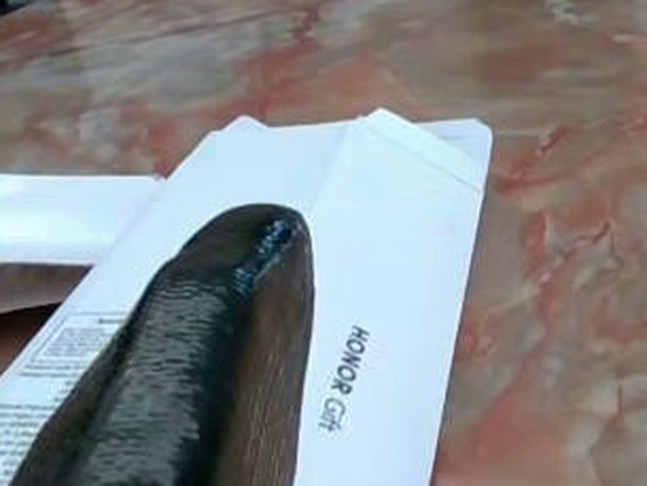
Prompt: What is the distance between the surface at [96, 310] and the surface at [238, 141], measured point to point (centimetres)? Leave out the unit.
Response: 11.7

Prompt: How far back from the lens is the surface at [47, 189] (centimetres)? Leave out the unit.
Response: 38.1

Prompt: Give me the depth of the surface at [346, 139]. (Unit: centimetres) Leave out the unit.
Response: 33.0

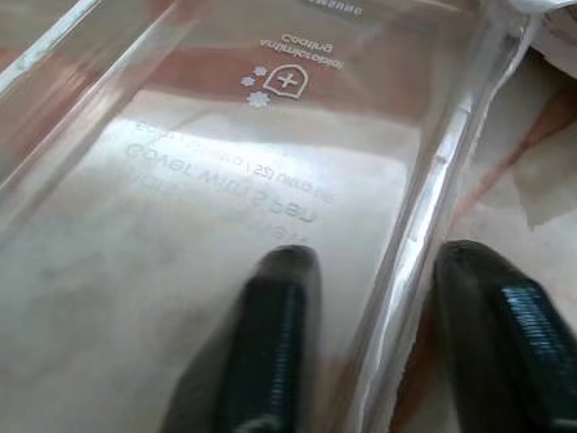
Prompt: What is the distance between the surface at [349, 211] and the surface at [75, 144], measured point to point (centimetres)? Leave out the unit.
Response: 6.6

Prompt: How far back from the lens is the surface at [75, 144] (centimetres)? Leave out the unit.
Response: 12.7

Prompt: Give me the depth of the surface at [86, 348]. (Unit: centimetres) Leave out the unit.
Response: 10.2

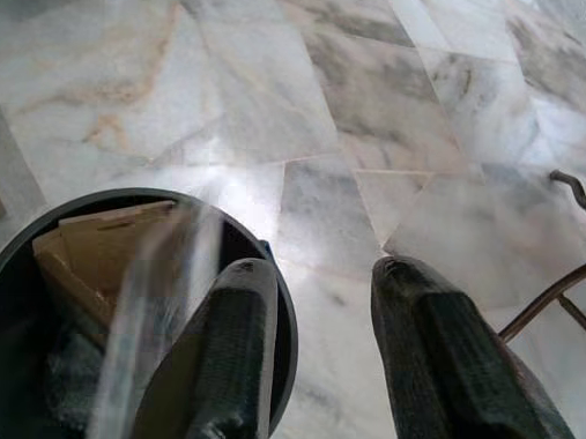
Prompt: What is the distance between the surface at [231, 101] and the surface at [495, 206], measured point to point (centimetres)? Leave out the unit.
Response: 64.2

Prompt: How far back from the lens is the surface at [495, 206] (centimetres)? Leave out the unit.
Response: 109.3

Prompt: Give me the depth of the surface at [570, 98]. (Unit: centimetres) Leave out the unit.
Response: 136.8

